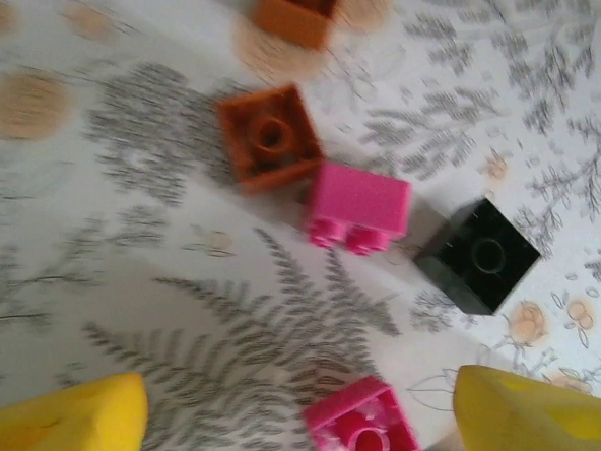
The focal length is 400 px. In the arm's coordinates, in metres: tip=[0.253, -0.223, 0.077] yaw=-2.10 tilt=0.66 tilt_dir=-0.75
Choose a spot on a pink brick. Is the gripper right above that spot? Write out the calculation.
Pink brick: pixel (365, 437)
Spot straight below the gripper: (272, 363)
Error right in the picture: about 0.030 m
Error up in the picture: about -0.023 m
Picture right, in the arm's axes = (cos(yaw), sin(yaw)) = (cos(-2.10), sin(-2.10)) = (-0.505, -0.863)
Picture up, in the arm's axes = (-sin(yaw), cos(yaw)) = (0.863, -0.505)
Move = error right * picture right + error up * picture up = 0.030 * (-0.505, -0.863) + (-0.023) * (0.863, -0.505) = (-0.035, -0.014) m
Goal = tip + move = (0.253, -0.223) + (-0.035, -0.014) = (0.218, -0.237) m
Length of the move = sqrt((-0.035)^2 + (-0.014)^2) = 0.038 m
Lined up (within 0.02 m)? 0.038 >= 0.02, so no
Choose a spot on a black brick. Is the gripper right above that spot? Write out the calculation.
Black brick: pixel (477, 254)
Spot straight below the gripper: (272, 363)
Error right in the picture: about 0.075 m
Error up in the picture: about 0.039 m
Picture right, in the arm's axes = (cos(yaw), sin(yaw)) = (cos(-2.10), sin(-2.10)) = (-0.505, -0.863)
Picture up, in the arm's axes = (-sin(yaw), cos(yaw)) = (0.863, -0.505)
Move = error right * picture right + error up * picture up = 0.075 * (-0.505, -0.863) + 0.039 * (0.863, -0.505) = (-0.004, -0.084) m
Goal = tip + move = (0.253, -0.223) + (-0.004, -0.084) = (0.249, -0.307) m
Length of the move = sqrt((-0.004)^2 + (-0.084)^2) = 0.084 m
Lined up (within 0.02 m)? 0.084 >= 0.02, so no
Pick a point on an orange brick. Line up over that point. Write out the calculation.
Orange brick: pixel (269, 137)
Spot straight below the gripper: (272, 363)
Error right in the picture: about -0.002 m
Error up in the picture: about 0.083 m
Picture right, in the arm's axes = (cos(yaw), sin(yaw)) = (cos(-2.10), sin(-2.10)) = (-0.505, -0.863)
Picture up, in the arm's axes = (-sin(yaw), cos(yaw)) = (0.863, -0.505)
Move = error right * picture right + error up * picture up = -0.002 * (-0.505, -0.863) + 0.083 * (0.863, -0.505) = (0.073, -0.040) m
Goal = tip + move = (0.253, -0.223) + (0.073, -0.040) = (0.326, -0.263) m
Length of the move = sqrt(0.073^2 + (-0.040)^2) = 0.083 m
Lined up already (within 0.02 m)? 0.083 >= 0.02, so no
